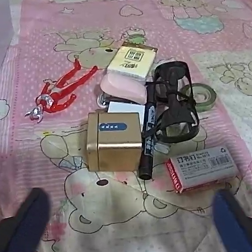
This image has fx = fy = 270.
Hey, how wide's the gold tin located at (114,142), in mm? 53
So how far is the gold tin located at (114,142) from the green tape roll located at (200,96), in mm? 168
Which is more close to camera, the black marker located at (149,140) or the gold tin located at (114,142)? gold tin
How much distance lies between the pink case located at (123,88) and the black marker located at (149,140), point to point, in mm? 73
